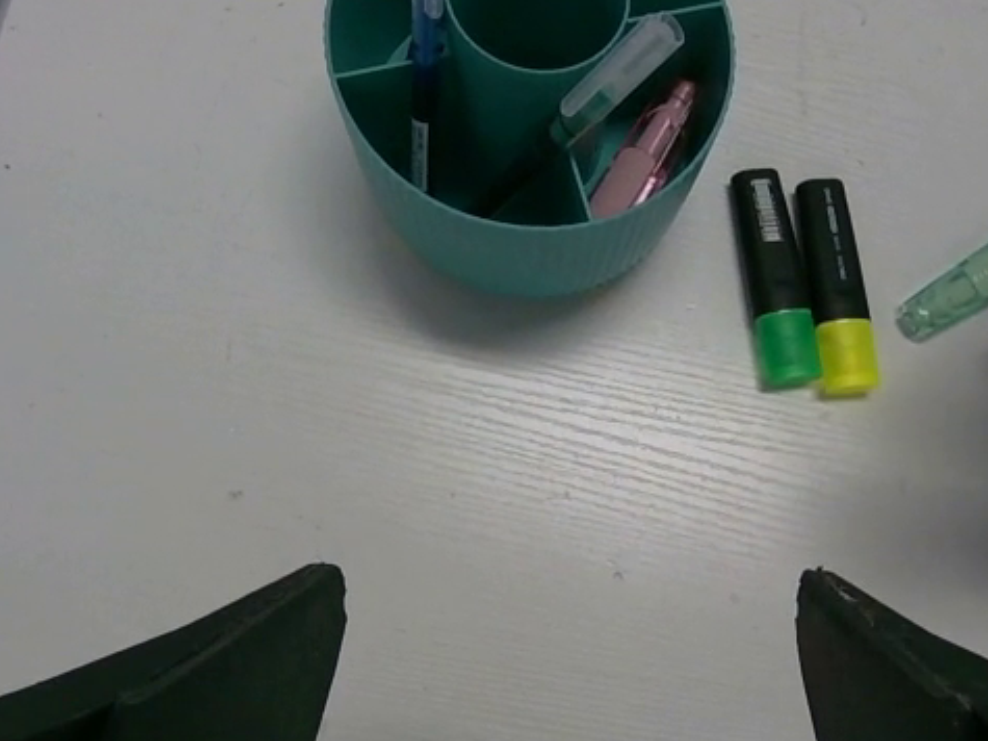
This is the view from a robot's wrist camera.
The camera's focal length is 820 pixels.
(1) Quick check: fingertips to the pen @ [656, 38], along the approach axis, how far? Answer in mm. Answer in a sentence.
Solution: Along the gripper's pointing direction, the pen @ [656, 38] lies ahead of the fingertips by 179 mm.
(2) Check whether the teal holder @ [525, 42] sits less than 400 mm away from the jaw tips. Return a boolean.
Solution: True
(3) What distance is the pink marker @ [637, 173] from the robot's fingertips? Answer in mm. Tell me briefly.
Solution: The pink marker @ [637, 173] sits 238 mm from the gripper's fingertips.
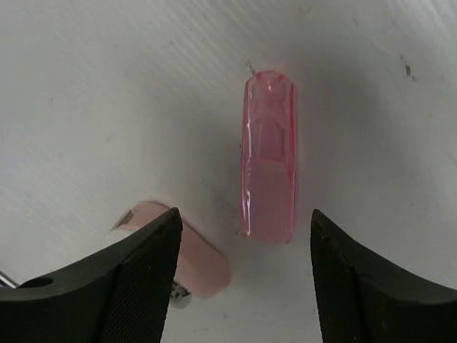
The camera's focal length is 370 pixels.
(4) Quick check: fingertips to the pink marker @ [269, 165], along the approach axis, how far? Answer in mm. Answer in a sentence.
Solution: Along the gripper's pointing direction, the pink marker @ [269, 165] lies ahead of the fingertips by 26 mm.
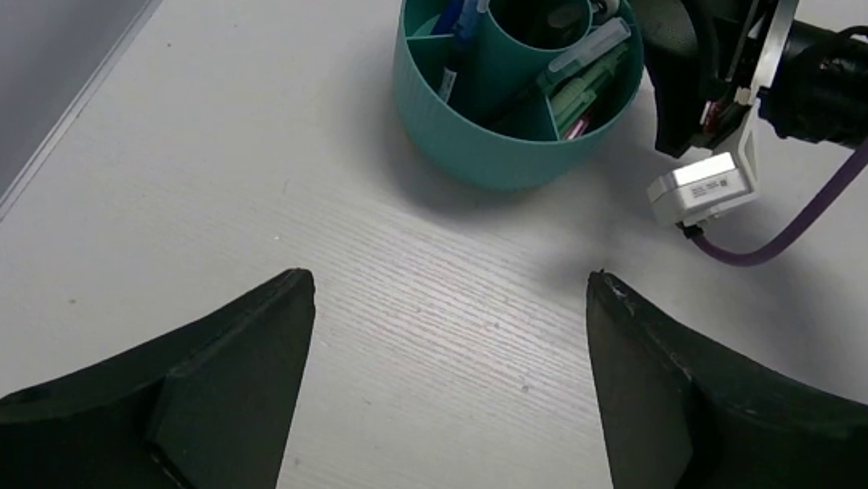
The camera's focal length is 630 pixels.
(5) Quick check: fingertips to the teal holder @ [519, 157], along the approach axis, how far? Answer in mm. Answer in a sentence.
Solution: Along the gripper's pointing direction, the teal holder @ [519, 157] lies ahead of the fingertips by 174 mm.
